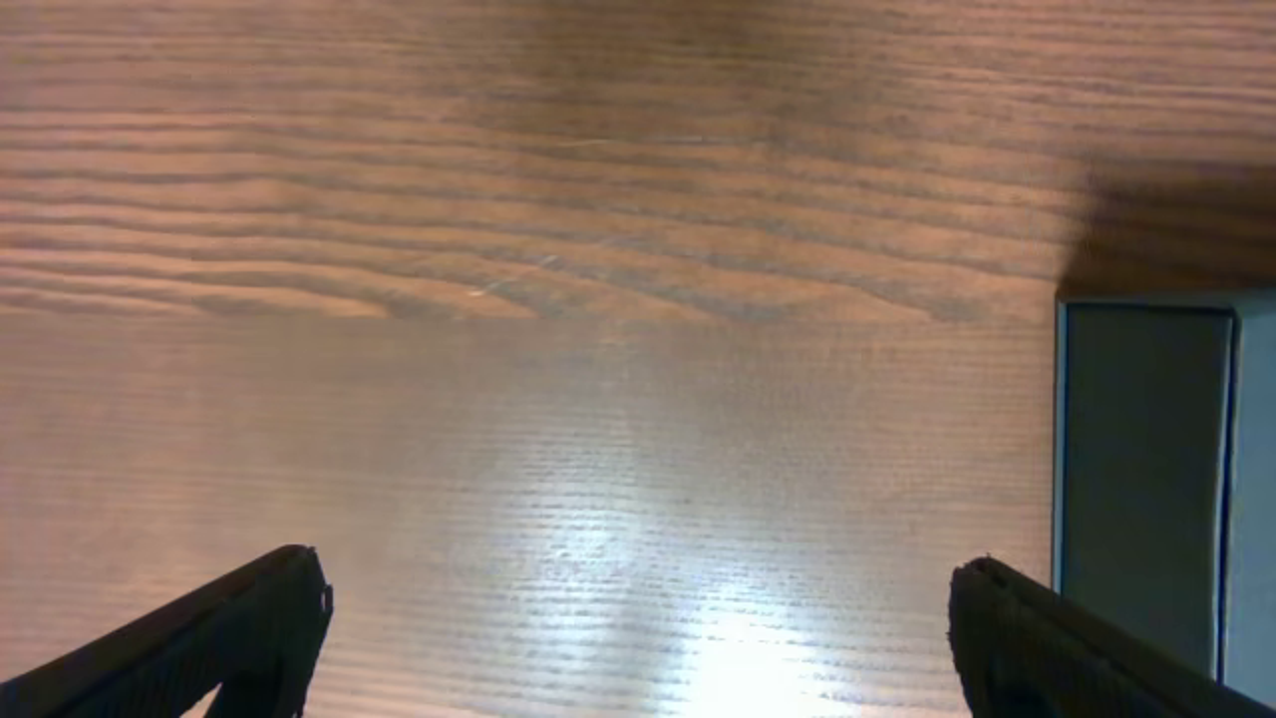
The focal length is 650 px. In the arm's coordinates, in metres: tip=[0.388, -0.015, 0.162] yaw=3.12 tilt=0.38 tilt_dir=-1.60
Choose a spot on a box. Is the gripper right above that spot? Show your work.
Box: at (1167, 358)
Spot straight below the gripper: (638, 410)
Offset right in the picture ≈ 0.167 m
Offset up in the picture ≈ 0.028 m
Picture right, in the arm's axes = (cos(yaw), sin(yaw)) = (cos(3.12), sin(3.12)) = (-1.000, 0.022)
Picture up, in the arm's axes = (-sin(yaw), cos(yaw)) = (-0.022, -1.000)
Move = offset right × picture right + offset up × picture up = 0.167 × (-1.000, 0.022) + 0.028 × (-0.022, -1.000) = (-0.168, -0.024) m
New position = tip + move = (0.388, -0.015) + (-0.168, -0.024) = (0.220, -0.039) m
Distance to move = √((-0.168)² + (-0.024)²) = 0.170 m
Lined up (within 0.02 m)? 0.170 ≥ 0.02, so no
